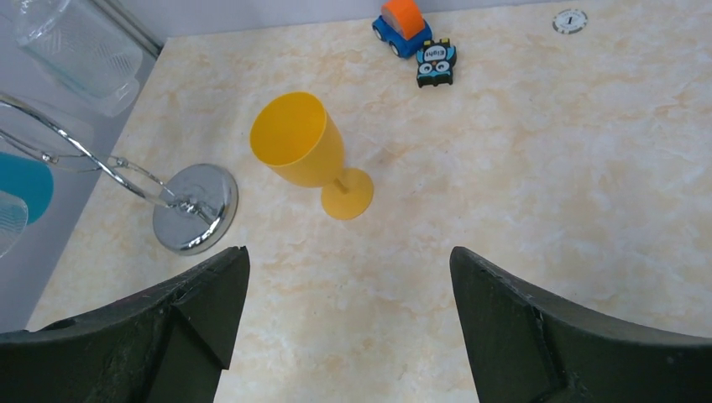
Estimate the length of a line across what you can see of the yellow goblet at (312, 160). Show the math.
True size ≈ 6.8 cm
Edges: (291, 182), (339, 134)
Apparent size = sqrt((339 - 291)^2 + (182 - 134)^2) = 68 px
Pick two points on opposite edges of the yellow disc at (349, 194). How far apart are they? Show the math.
True size ≈ 7.4 cm
Edges: (327, 213), (370, 178)
Apparent size = sqrt((370 - 327)^2 + (213 - 178)^2) = 55 px
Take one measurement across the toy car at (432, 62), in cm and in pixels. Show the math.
True size ≈ 5.1 cm
Edges: (418, 62), (455, 62)
Apparent size = 455 - 418 = 37 px
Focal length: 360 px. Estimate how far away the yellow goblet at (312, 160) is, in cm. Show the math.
Distance = focal length * true size / apparent size = 360 * 6.8 / 68 = 36.0 cm
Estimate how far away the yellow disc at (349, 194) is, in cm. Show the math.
Distance = focal length * true size / apparent size = 360 * 7.4 / 55 = 48.4 cm
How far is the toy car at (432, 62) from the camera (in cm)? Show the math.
Distance = focal length * true size / apparent size = 360 * 5.1 / 37 = 49.6 cm
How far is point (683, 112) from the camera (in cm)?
39.3
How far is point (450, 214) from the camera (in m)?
0.435
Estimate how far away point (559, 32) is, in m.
0.478
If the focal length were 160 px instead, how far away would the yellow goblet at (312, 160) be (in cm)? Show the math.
Distance = focal length * true size / apparent size = 160 * 6.8 / 68 = 16.0 cm
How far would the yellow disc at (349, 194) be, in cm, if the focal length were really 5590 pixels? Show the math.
Distance = focal length * true size / apparent size = 5590 * 7.4 / 55 = 752.1 cm
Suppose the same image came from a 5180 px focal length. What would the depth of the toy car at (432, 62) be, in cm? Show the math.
Distance = focal length * true size / apparent size = 5180 * 5.1 / 37 = 714.0 cm
